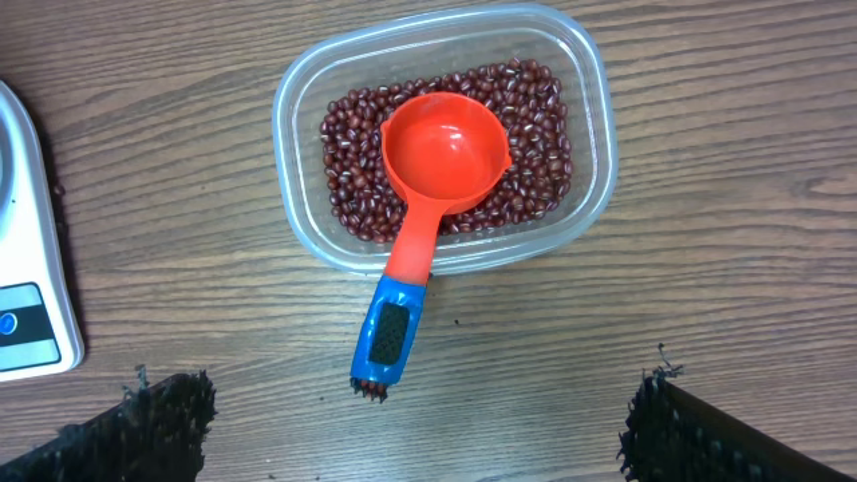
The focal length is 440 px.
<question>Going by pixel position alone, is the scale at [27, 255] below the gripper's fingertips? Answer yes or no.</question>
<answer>no</answer>
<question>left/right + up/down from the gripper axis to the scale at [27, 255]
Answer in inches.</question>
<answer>left 10.0; down 2.0</answer>
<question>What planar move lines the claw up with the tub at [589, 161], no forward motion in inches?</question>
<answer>right 3.1; up 0.7</answer>
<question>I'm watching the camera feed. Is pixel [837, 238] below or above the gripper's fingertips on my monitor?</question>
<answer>above</answer>
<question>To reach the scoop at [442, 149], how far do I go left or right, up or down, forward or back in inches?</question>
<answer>right 0.3; up 0.6; forward 6.6</answer>
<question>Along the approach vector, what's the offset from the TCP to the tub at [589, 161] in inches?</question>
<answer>5.2</answer>
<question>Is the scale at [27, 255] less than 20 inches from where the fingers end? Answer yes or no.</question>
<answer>yes</answer>
